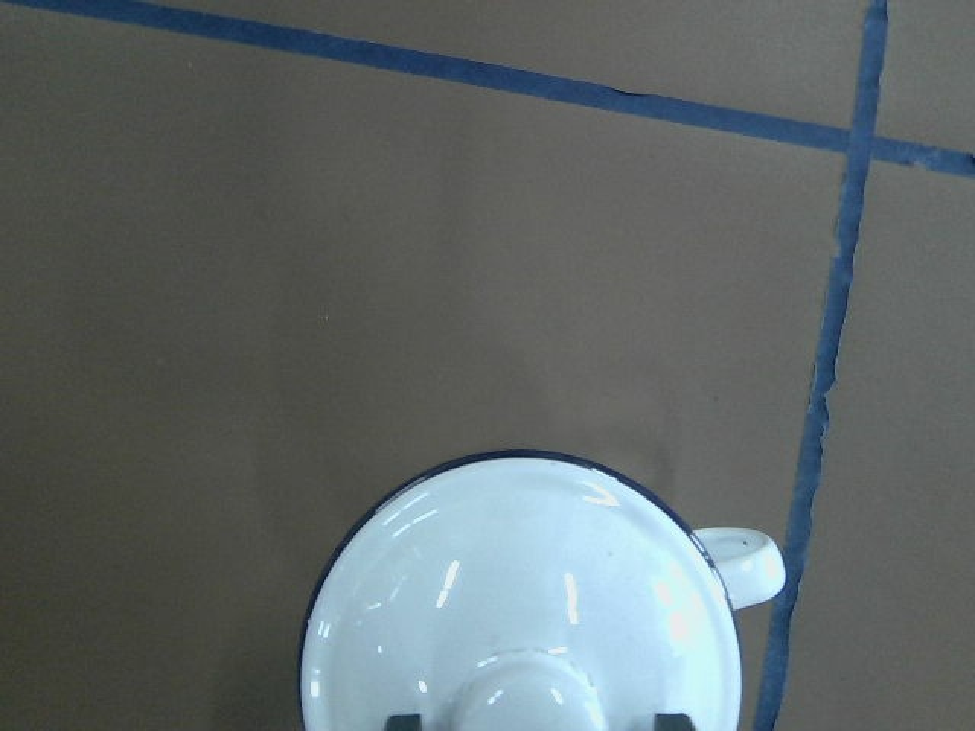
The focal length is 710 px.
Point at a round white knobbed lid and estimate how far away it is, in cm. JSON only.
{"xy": [520, 602], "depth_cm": 16.9}
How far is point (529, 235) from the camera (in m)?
0.283
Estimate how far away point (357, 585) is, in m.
0.177
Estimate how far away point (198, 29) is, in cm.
28.5
